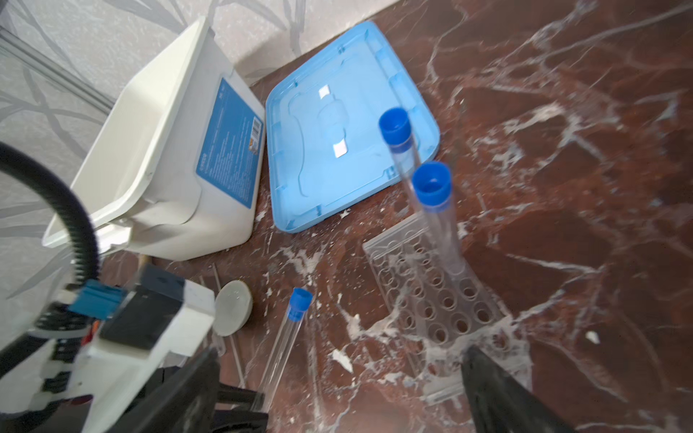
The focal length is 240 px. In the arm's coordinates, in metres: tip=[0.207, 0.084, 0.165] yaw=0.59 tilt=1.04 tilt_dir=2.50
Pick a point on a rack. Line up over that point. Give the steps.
Rack: at (430, 296)
Where the gripper would land: (422, 354)
Error right in the image ≈ 0.015 m
Error up in the image ≈ 0.046 m
Image right, in the arm's axes = (cos(yaw), sin(yaw)) = (cos(0.59), sin(0.59)) = (0.831, 0.556)
Image up, in the arm's axes = (-sin(yaw), cos(yaw)) = (-0.556, 0.831)
Move = error right × image right + error up × image up = 0.015 × (0.831, 0.556) + 0.046 × (-0.556, 0.831) = (-0.013, 0.047) m
Target = tip + move = (0.207, 0.084) + (-0.013, 0.047) = (0.194, 0.131) m
Distance to move = √((-0.013)² + 0.047²) = 0.049 m
Lined up already (within 0.02 m)? 0.049 ≥ 0.02, so no
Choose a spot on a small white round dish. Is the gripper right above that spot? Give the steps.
Small white round dish: at (233, 307)
Where the gripper would land: (422, 354)
Error right in the image ≈ -0.237 m
Error up in the image ≈ 0.054 m
Image right, in the arm's axes = (cos(yaw), sin(yaw)) = (cos(0.59), sin(0.59)) = (0.831, 0.556)
Image up, in the arm's axes = (-sin(yaw), cos(yaw)) = (-0.556, 0.831)
Move = error right × image right + error up × image up = -0.237 × (0.831, 0.556) + 0.054 × (-0.556, 0.831) = (-0.227, -0.087) m
Target = tip + move = (0.207, 0.084) + (-0.227, -0.087) = (-0.020, -0.003) m
Distance to move = √((-0.227)² + (-0.087)²) = 0.243 m
Lined up (within 0.02 m)? 0.243 ≥ 0.02, so no
